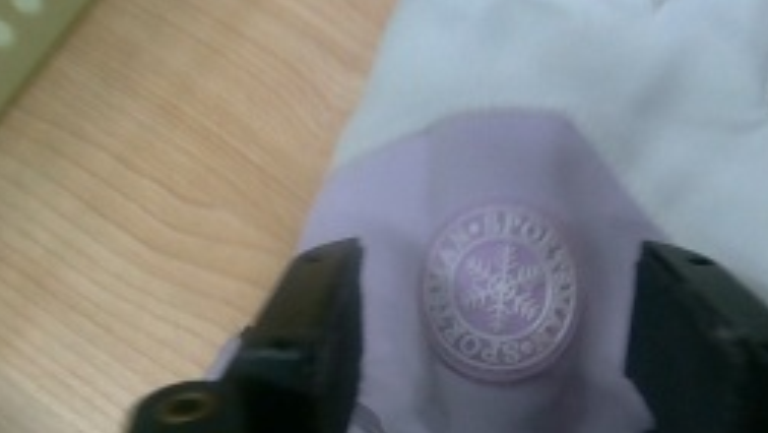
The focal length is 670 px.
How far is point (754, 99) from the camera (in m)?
0.120
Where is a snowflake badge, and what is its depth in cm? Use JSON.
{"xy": [498, 294], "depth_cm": 12.0}
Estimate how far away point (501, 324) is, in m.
0.119
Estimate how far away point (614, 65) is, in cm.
12.5
